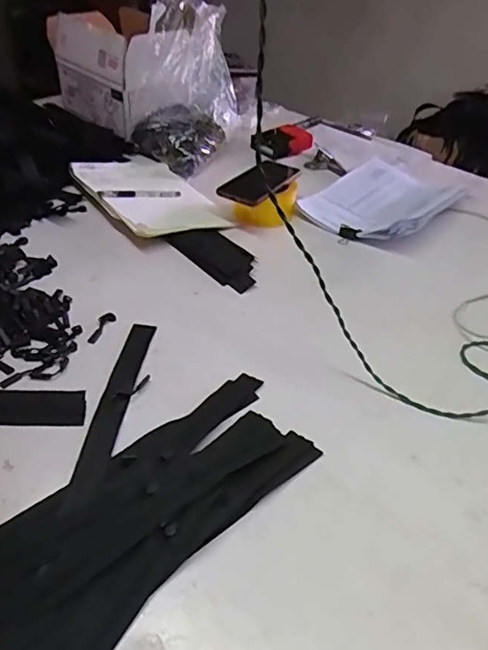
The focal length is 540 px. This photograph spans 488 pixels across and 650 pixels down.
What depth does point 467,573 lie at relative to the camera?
45.5cm

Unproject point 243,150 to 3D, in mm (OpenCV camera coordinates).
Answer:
(-2, -360, 1121)

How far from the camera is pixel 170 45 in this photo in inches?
42.15

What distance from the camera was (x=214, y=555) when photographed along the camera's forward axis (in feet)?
1.484

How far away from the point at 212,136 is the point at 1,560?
2.759 ft

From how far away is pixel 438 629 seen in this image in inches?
16.38

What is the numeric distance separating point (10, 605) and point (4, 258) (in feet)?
1.617

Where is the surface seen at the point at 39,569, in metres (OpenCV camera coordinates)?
(-0.165, 0.197, 0.424)

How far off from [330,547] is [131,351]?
12.53 inches

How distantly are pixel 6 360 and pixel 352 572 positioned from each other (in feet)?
1.415

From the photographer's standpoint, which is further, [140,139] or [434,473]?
[140,139]

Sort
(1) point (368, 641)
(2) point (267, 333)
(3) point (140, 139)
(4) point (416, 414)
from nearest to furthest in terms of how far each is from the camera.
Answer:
(1) point (368, 641) → (4) point (416, 414) → (2) point (267, 333) → (3) point (140, 139)

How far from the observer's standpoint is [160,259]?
0.798 m

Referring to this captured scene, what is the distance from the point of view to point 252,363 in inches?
25.17

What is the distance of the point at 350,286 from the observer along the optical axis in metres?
0.737

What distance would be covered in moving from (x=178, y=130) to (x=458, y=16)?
1473mm

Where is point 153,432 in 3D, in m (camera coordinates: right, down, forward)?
(-0.092, 0.109, 0.540)

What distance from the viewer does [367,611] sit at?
0.422 metres

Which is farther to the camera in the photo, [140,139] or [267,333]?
[140,139]

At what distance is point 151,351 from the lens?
2.114 feet

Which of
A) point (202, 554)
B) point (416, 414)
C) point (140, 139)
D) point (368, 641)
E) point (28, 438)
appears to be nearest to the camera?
point (368, 641)

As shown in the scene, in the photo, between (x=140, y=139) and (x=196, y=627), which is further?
(x=140, y=139)

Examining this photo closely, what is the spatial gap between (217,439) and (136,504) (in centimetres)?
11.2
